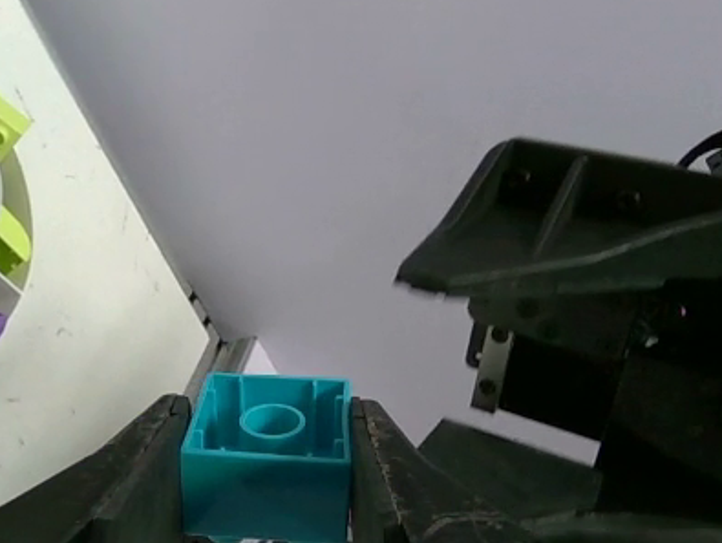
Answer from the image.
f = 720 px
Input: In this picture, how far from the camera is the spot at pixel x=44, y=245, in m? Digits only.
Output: 0.472
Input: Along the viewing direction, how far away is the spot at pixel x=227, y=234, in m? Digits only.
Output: 0.658
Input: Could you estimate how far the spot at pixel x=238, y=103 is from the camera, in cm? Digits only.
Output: 58.6
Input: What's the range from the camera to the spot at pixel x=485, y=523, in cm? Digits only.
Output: 8.1
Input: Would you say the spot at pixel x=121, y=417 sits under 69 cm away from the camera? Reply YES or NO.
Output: YES.
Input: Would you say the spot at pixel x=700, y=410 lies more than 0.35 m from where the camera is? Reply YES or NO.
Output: NO.
